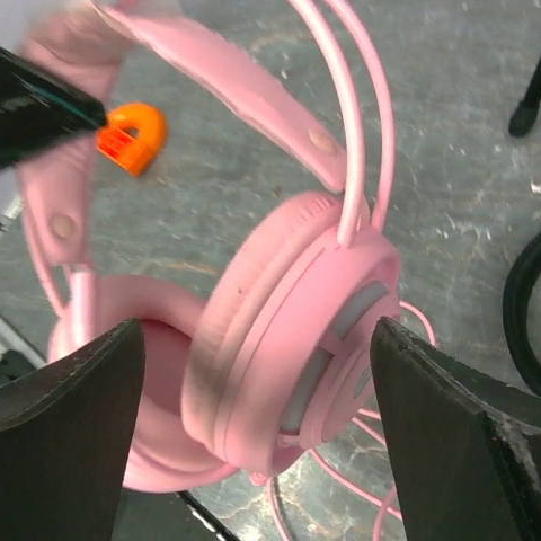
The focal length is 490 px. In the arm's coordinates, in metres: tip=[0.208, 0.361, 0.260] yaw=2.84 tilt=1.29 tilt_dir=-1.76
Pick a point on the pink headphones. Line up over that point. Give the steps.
Pink headphones: pixel (256, 391)
Where the gripper would land: (257, 326)
Gap right in the picture ≈ -0.003 m
Gap up in the picture ≈ -0.019 m
Picture right, in the arm's axes = (cos(yaw), sin(yaw)) = (cos(2.84), sin(2.84)) = (-0.955, 0.297)
Picture up, in the arm's axes = (-sin(yaw), cos(yaw)) = (-0.297, -0.955)
Move = gap right × picture right + gap up × picture up = -0.003 × (-0.955, 0.297) + (-0.019) × (-0.297, -0.955) = (0.009, 0.017) m
Target = tip + move = (0.208, 0.361) + (0.009, 0.017) = (0.217, 0.378) m
Distance to move = √(0.009² + 0.017²) = 0.019 m
Lined up already (within 0.02 m)? 0.019 < 0.02, so yes
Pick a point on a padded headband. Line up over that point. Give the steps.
Padded headband: pixel (77, 44)
Where the gripper would land: (257, 326)
Gap right in the picture ≈ -0.075 m
Gap up in the picture ≈ 0.126 m
Picture right, in the arm's axes = (cos(yaw), sin(yaw)) = (cos(2.84), sin(2.84)) = (-0.955, 0.297)
Picture up, in the arm's axes = (-sin(yaw), cos(yaw)) = (-0.297, -0.955)
Move = gap right × picture right + gap up × picture up = -0.075 × (-0.955, 0.297) + 0.126 × (-0.297, -0.955) = (0.034, -0.143) m
Target = tip + move = (0.208, 0.361) + (0.034, -0.143) = (0.242, 0.218) m
Distance to move = √(0.034² + (-0.143)²) = 0.147 m
Lined up already (within 0.02 m)? 0.147 ≥ 0.02, so no
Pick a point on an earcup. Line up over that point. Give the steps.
Earcup: pixel (174, 464)
Where the gripper would land: (257, 326)
Gap right in the picture ≈ -0.046 m
Gap up in the picture ≈ -0.040 m
Picture right, in the arm's axes = (cos(yaw), sin(yaw)) = (cos(2.84), sin(2.84)) = (-0.955, 0.297)
Picture up, in the arm's axes = (-sin(yaw), cos(yaw)) = (-0.297, -0.955)
Move = gap right × picture right + gap up × picture up = -0.046 × (-0.955, 0.297) + (-0.040) × (-0.297, -0.955) = (0.056, 0.025) m
Target = tip + move = (0.208, 0.361) + (0.056, 0.025) = (0.264, 0.386) m
Distance to move = √(0.056² + 0.025²) = 0.061 m
Lined up already (within 0.02 m)? 0.061 ≥ 0.02, so no
